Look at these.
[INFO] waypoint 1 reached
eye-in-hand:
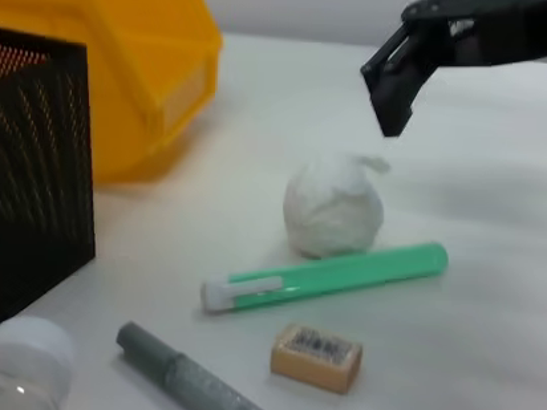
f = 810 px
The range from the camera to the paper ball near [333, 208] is thirty-nine centimetres.
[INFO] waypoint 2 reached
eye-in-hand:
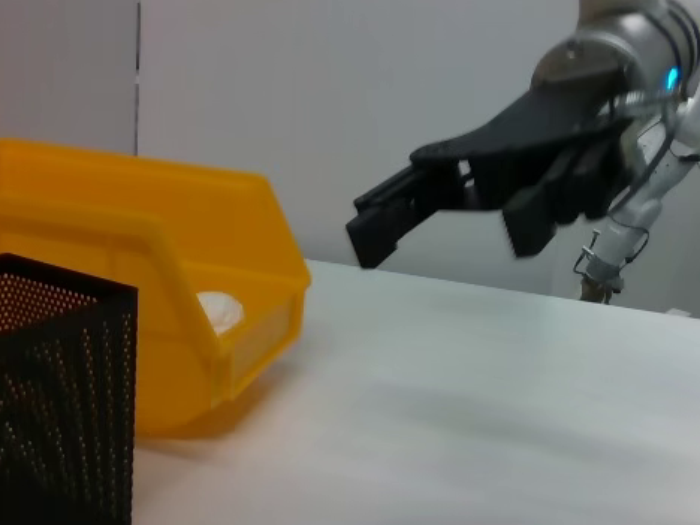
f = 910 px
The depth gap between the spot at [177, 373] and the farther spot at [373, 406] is nine centimetres.
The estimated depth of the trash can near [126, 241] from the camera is forty-three centimetres.
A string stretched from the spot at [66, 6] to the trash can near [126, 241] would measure forty-eight centimetres.
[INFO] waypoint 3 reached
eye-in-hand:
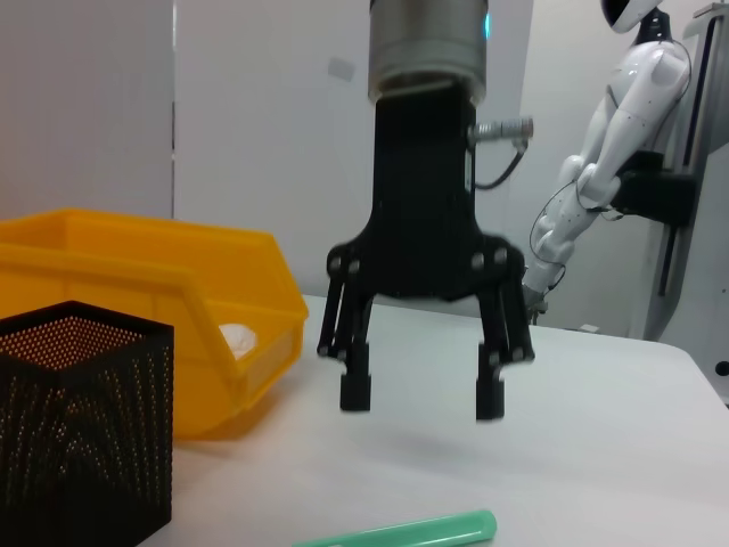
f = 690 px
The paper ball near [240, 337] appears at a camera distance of fifty-three centimetres.
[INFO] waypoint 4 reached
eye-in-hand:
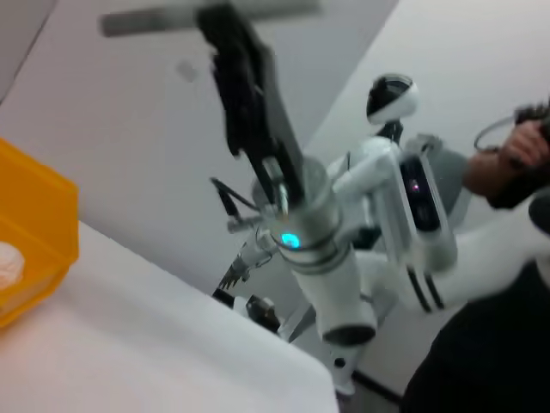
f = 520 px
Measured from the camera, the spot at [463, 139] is two hundred forty-eight centimetres away.
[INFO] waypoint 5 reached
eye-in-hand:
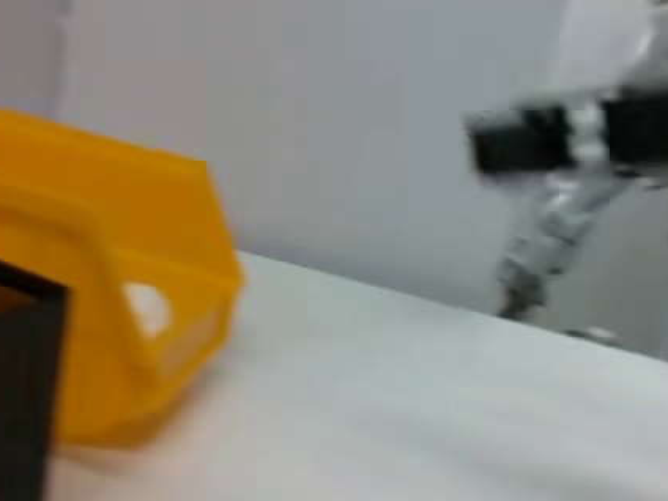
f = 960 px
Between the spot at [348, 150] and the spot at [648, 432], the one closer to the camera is the spot at [648, 432].
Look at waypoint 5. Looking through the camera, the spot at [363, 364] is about sixty-two centimetres away.
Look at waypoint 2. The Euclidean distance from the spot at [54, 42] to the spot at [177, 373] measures fifty-one centimetres.
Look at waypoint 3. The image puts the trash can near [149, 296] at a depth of forty-three centimetres.
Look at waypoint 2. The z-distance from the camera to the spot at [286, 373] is fifty-seven centimetres.
